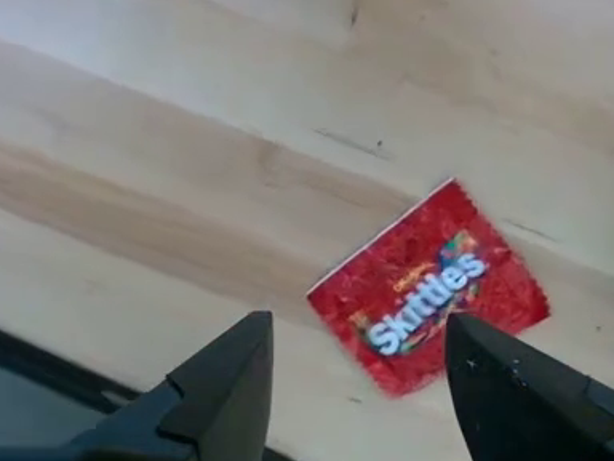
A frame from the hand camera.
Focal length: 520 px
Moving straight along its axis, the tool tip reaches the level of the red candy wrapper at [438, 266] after 0.112 m.
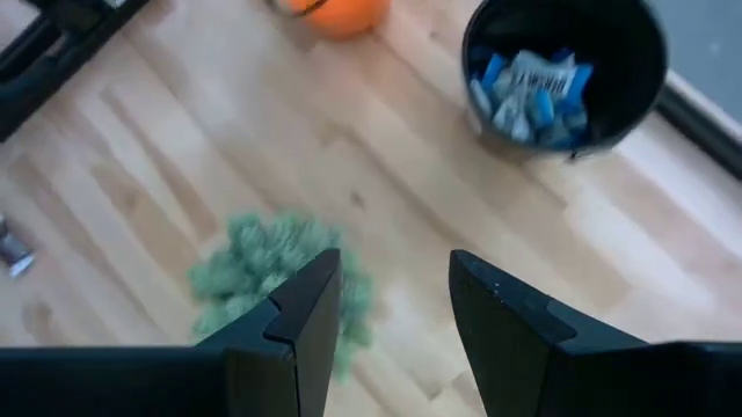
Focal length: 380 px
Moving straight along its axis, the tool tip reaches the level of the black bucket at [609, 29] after 0.237 m.
